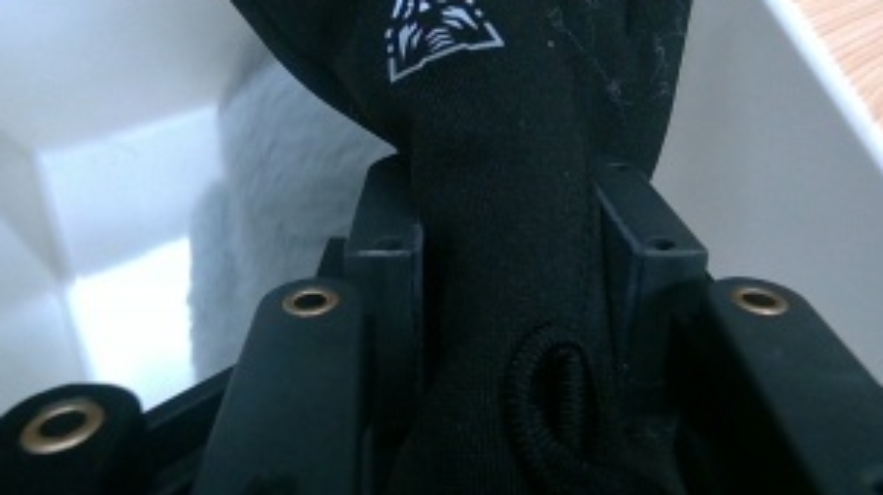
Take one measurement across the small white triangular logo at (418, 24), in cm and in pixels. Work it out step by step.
Physical size ≈ 1.5 cm
Opposite edges: (384, 36), (476, 6)
Apparent size = √((476 - 384)² + (36 - 6)²) = 97 px
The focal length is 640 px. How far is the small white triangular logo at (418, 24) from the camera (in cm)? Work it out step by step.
Depth = focal length × physical size / apparent size = 640 × 1.5 / 97 = 9.9 cm
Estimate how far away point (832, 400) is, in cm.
6.1
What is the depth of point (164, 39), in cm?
23.4
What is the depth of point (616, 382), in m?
0.085
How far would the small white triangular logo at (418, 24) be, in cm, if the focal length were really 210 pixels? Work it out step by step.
Depth = focal length × physical size / apparent size = 210 × 1.5 / 97 = 3.2 cm
